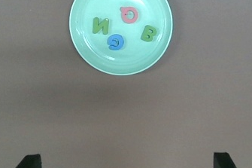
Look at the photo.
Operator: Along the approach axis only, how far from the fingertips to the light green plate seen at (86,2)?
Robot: 41.9 centimeters.
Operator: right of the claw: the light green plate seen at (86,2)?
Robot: No.
